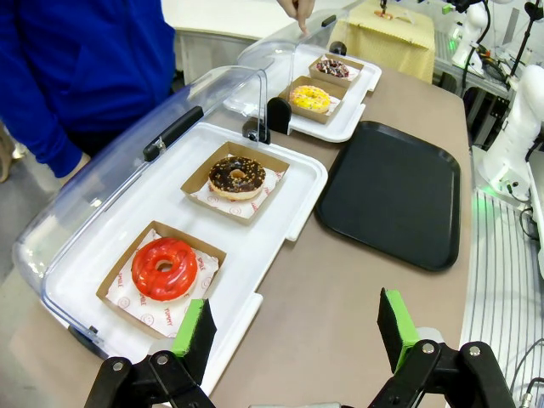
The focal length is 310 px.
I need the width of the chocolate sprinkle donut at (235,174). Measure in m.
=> 0.094 metres
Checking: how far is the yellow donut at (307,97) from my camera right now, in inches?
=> 26.9 inches
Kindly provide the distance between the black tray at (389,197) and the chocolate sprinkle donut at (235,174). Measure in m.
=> 0.285 metres
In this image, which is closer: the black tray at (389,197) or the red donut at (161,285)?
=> the red donut
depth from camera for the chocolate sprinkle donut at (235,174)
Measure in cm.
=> 52.0 centimetres
